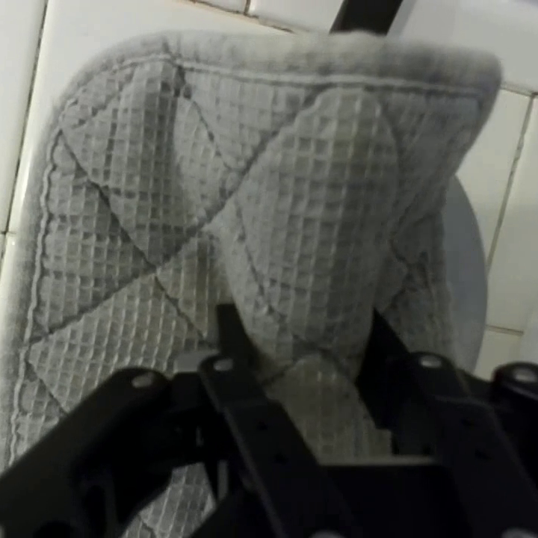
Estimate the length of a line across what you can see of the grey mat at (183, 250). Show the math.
Physical span ≈ 12.2 cm
Edges: (17, 250), (446, 252)
Span in pixels = √((446 − 17)² + (252 − 250)²) = 429 px
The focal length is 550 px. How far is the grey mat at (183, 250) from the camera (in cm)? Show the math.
Depth = focal length × physical span / span in pixels = 550 × 12.2 / 429 = 15.6 cm
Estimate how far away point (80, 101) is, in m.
0.148
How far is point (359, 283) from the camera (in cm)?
13.2
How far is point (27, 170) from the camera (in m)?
0.231
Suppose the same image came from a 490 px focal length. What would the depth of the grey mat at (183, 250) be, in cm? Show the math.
Depth = focal length × physical span / span in pixels = 490 × 12.2 / 429 = 13.9 cm
